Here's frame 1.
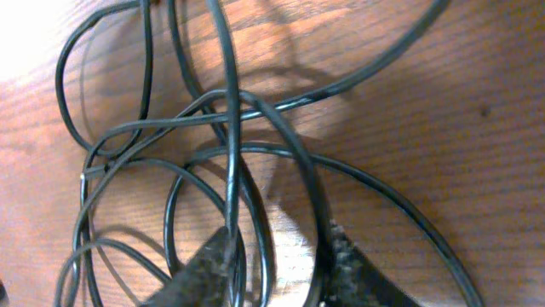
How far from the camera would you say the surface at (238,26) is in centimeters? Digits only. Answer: 13.2
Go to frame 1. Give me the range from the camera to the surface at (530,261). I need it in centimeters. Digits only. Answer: 8.1
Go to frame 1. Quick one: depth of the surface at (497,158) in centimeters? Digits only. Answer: 8.5
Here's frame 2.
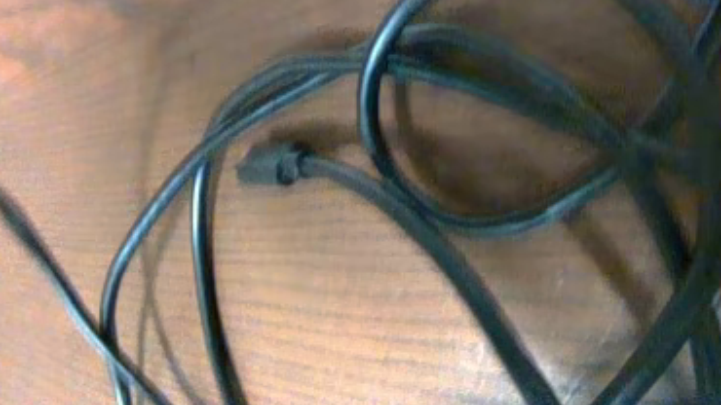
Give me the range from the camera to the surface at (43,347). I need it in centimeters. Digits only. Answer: 28.5
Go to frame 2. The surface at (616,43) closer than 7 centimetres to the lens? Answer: Nope
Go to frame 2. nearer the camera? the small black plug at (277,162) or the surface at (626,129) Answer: surface at (626,129)
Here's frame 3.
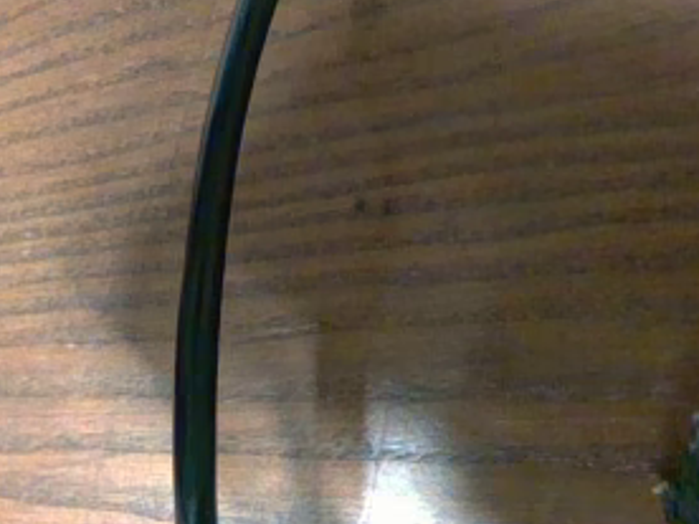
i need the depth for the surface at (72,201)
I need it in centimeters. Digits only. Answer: 13.2
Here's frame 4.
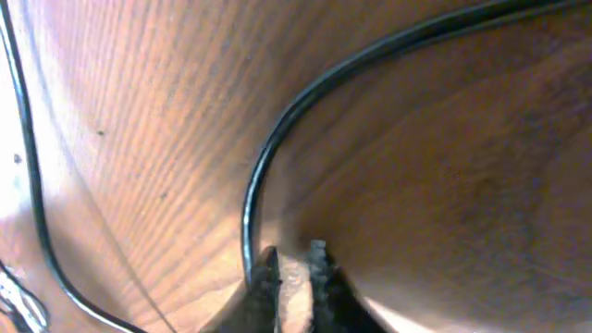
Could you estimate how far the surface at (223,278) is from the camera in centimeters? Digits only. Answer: 12.9
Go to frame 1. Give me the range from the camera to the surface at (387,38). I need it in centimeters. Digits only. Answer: 10.0
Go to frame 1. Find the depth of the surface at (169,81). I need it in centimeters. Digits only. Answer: 15.5
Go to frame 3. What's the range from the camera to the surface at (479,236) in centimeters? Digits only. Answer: 11.1
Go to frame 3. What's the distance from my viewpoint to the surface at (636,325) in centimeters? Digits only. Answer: 10.5
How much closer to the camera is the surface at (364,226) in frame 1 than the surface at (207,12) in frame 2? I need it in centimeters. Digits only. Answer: 7.6
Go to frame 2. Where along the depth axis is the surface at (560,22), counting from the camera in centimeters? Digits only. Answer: 10.7
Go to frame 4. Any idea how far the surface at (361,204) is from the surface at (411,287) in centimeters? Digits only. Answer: 2.6
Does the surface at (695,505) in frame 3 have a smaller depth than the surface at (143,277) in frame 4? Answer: Yep
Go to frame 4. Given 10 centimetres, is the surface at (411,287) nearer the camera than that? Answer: Yep
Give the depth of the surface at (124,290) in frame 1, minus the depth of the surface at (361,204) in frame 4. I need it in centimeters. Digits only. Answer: 9.4
